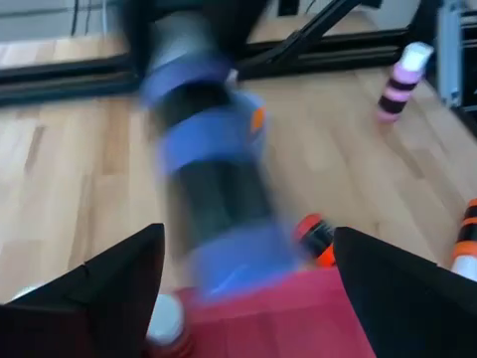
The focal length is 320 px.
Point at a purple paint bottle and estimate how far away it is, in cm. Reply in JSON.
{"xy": [407, 75], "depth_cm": 38.5}
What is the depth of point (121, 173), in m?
0.393
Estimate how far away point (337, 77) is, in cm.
49.9
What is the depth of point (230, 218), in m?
0.081
